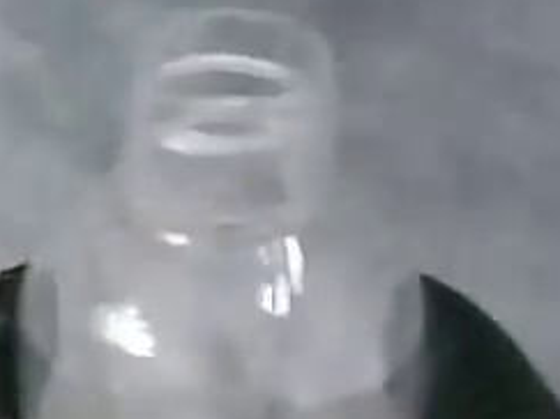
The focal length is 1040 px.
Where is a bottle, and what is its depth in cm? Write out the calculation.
Pixel: (222, 330)
Endpoints: (24, 349), (420, 349)
Span in pixels = 420 - 24 = 396 px
True span ≈ 4.6 cm
Distance = focal length · true span / span in pixels = 1040 · 4.6 / 396 = 12.1 cm
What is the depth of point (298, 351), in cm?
12.8
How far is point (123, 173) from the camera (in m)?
0.130
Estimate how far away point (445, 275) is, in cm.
13.8
